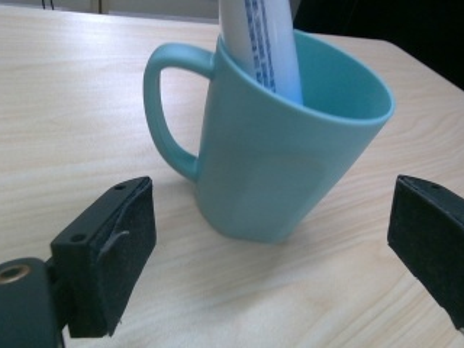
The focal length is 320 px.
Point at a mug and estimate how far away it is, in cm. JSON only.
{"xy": [276, 152], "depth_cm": 13.2}
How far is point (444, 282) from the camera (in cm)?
7.4
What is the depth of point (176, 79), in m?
0.29
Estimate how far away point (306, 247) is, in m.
0.20
